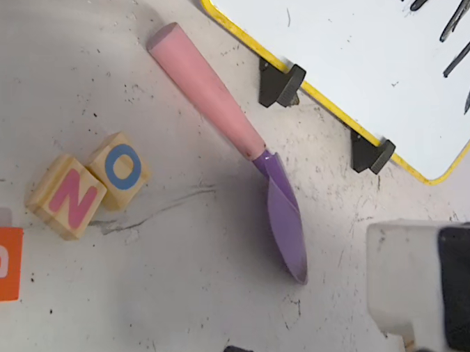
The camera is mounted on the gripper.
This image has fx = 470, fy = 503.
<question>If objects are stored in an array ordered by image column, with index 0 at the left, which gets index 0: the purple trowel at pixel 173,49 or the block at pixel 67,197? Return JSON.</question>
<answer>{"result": "the block"}</answer>
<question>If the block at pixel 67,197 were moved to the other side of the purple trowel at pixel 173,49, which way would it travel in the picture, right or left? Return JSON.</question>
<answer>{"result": "right"}</answer>
